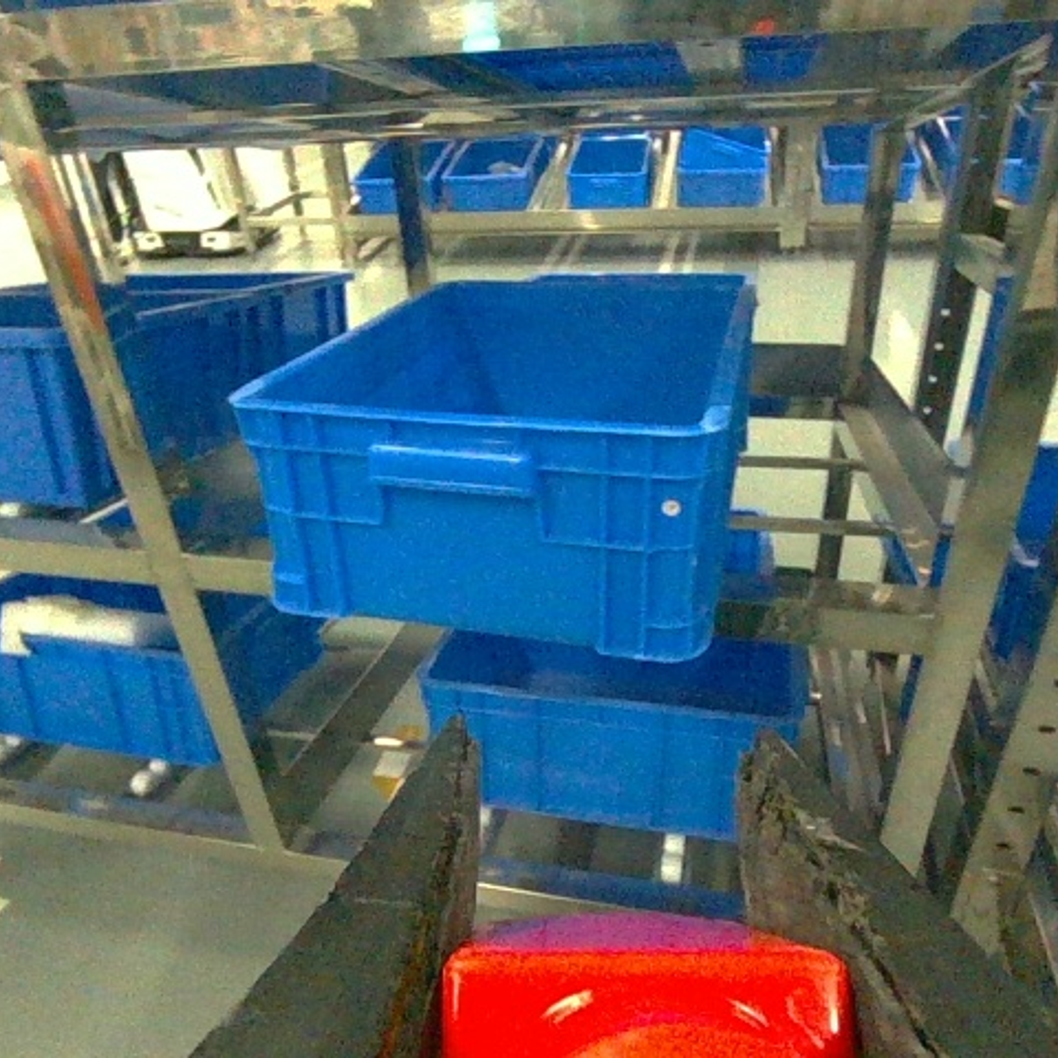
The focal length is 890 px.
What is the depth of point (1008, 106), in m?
1.017
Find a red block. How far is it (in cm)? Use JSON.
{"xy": [644, 995], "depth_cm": 6.5}
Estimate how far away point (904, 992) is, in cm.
6.4
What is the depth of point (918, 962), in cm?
6.6
